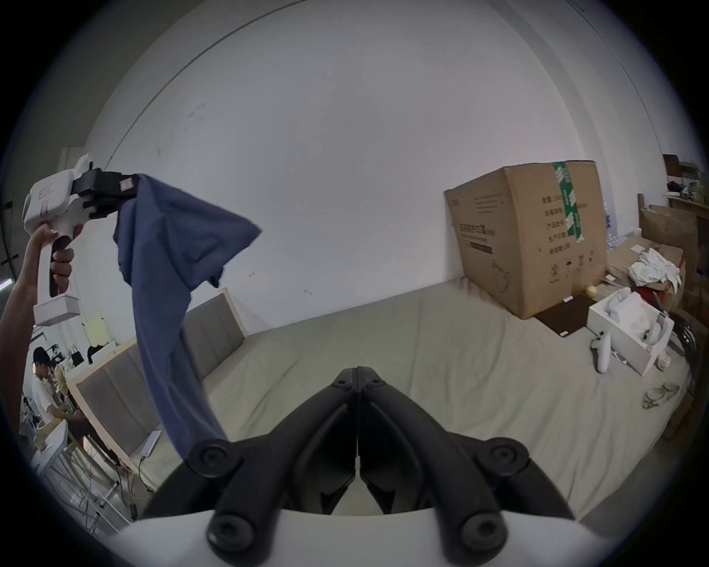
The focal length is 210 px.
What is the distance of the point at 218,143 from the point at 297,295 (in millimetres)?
1221

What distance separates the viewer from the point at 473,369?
18.37 inches

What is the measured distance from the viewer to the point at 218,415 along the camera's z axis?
0.560 meters

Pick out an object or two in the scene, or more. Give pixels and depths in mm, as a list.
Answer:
- bed (440, 346): 618 mm

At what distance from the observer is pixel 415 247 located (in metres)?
1.114

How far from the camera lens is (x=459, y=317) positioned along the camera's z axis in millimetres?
729

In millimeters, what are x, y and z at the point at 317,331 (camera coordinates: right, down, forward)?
(-189, 246, 1055)

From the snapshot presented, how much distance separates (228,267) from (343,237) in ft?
2.725

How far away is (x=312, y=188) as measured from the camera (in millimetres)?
1079

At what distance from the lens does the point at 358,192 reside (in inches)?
41.85

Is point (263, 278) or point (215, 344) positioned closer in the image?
point (215, 344)

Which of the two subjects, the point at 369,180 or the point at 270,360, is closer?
the point at 270,360

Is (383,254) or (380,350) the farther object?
(383,254)

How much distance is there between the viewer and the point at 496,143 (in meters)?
0.868

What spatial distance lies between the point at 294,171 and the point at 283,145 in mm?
193

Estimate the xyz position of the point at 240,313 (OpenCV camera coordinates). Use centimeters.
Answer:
(-81.9, 21.0, 135.5)

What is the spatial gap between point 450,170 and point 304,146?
2.736 feet

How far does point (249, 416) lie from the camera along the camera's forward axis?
21.03 inches
